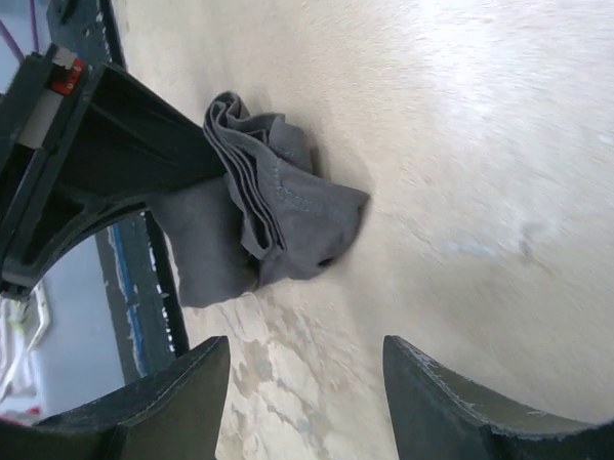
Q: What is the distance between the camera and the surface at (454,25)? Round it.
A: 15 centimetres
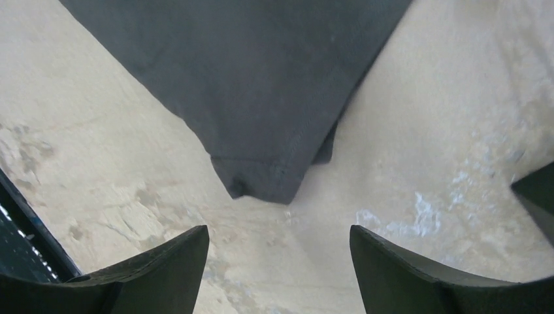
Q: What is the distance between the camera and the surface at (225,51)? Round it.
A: 18 centimetres
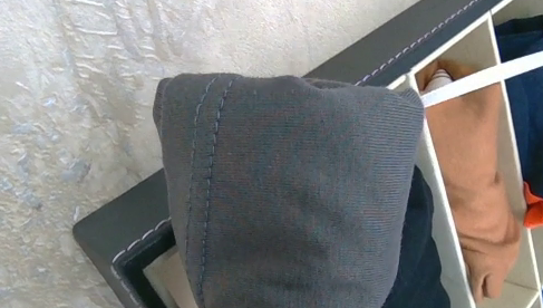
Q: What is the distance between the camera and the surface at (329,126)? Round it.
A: 10 centimetres
